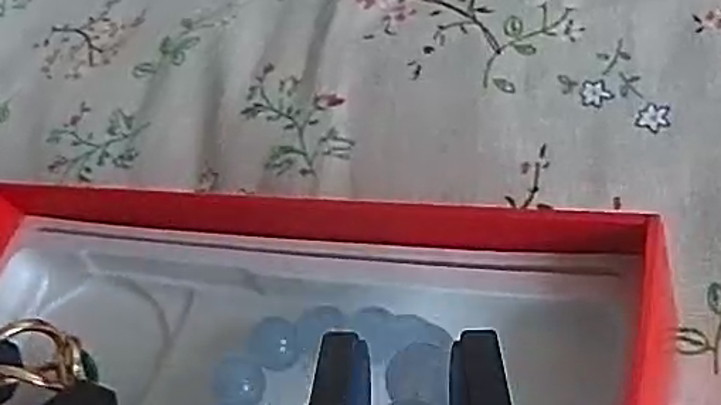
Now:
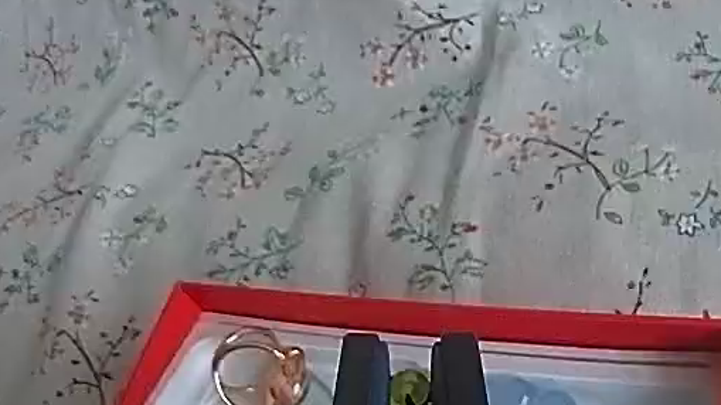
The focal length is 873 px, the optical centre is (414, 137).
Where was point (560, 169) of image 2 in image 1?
[441, 29]
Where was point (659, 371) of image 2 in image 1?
[560, 278]
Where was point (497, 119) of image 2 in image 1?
out of view
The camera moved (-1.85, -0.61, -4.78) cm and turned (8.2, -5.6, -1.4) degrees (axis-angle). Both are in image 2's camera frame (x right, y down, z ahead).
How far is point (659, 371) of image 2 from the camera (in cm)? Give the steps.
Match in image 1: (560, 278)
Lens distortion: too large to triangulate
Depth by eye ≈ 20.8 cm
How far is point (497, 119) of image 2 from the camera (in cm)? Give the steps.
Match in image 1: out of view, so can't triangulate
Depth by eye ≈ 35.6 cm
